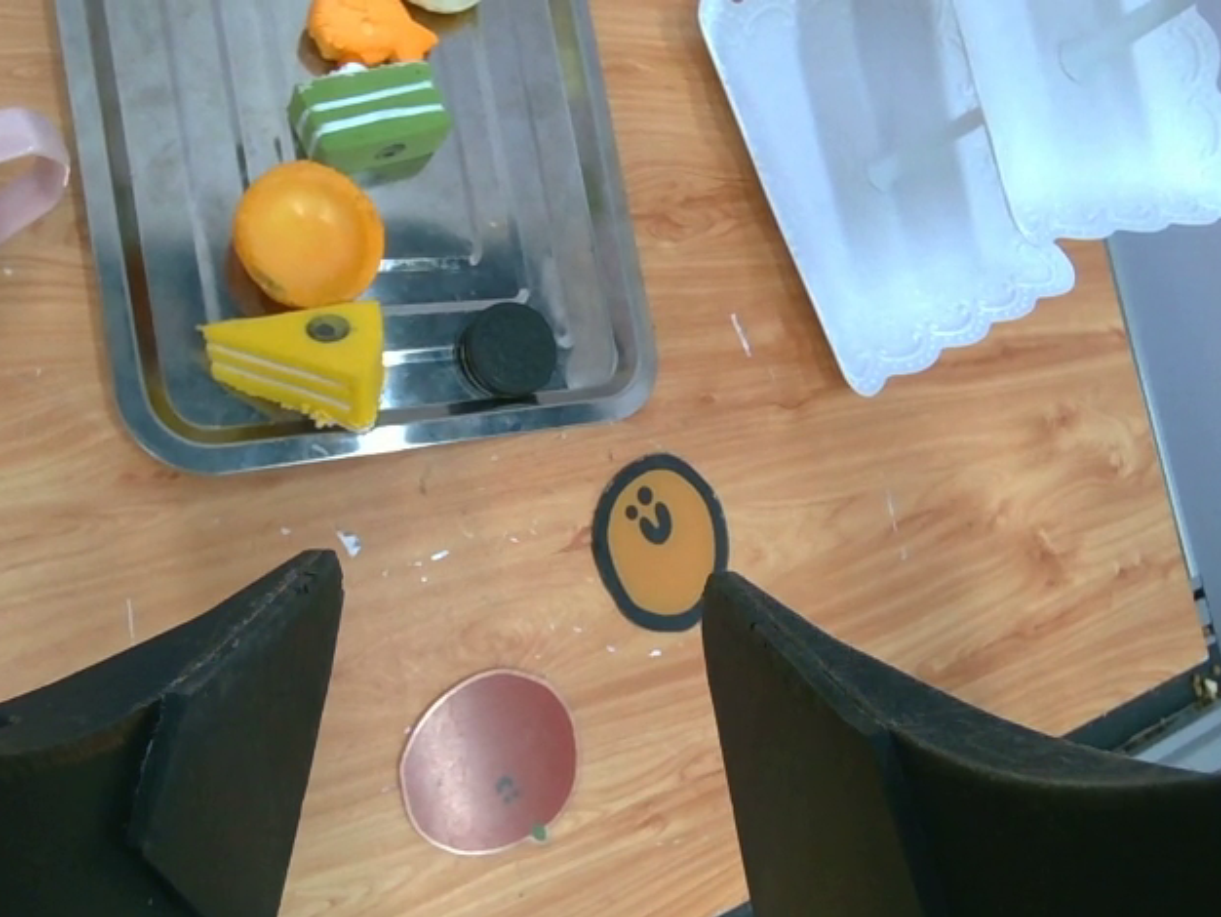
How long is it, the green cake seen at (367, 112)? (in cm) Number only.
6.7
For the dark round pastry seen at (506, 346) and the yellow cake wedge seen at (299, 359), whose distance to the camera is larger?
dark round pastry
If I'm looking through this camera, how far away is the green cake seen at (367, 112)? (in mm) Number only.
369
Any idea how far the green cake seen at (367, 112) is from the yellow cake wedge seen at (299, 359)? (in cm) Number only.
12.2
